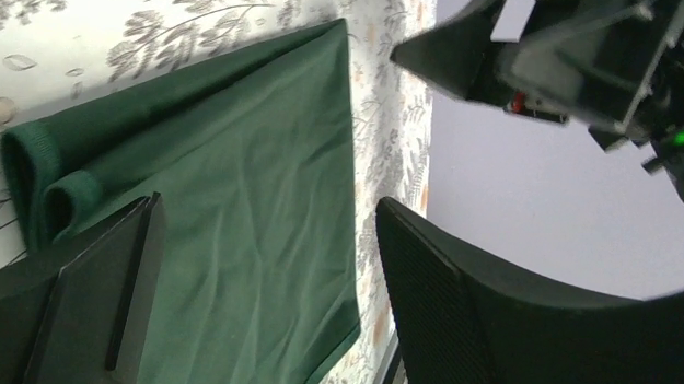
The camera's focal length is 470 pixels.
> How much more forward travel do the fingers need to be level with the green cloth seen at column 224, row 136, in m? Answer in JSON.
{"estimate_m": 0.054}
